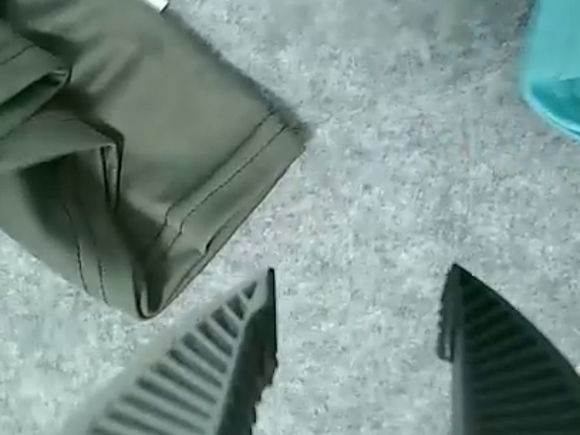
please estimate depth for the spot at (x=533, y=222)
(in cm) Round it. roughly 22 cm
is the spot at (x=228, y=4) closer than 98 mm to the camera no
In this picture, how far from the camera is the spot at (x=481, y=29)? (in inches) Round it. roughly 8 in
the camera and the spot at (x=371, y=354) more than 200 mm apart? yes
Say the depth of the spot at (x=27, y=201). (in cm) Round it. roughly 22 cm
